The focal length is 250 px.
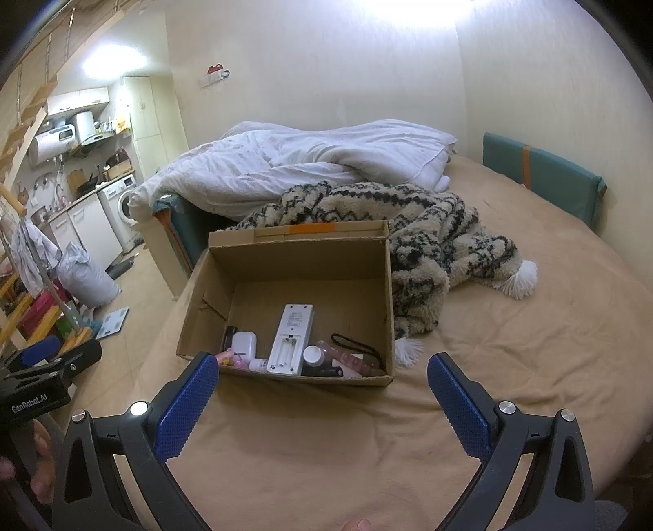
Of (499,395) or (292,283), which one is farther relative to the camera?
(292,283)

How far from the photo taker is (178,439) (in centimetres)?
6.0

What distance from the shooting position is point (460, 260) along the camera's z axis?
391 mm

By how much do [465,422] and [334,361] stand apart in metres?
0.246

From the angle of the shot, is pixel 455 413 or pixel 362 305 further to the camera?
pixel 362 305

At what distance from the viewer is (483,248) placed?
1.281ft

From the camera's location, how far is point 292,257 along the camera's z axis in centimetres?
36.0

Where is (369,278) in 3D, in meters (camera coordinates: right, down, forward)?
(0.061, 0.017, 0.394)

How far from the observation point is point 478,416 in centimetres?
6.2

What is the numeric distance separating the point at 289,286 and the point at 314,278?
0.045 meters

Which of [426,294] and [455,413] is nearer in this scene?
[455,413]

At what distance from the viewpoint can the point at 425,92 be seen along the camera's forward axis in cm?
89.3

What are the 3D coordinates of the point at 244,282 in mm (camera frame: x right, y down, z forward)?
(-152, 25, 420)

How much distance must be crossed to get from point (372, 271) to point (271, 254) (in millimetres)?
152

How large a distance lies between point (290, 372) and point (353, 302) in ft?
0.474

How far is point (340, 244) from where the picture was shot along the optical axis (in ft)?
1.085

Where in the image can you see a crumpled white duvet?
[309,163]

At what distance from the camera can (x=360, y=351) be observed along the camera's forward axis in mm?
329
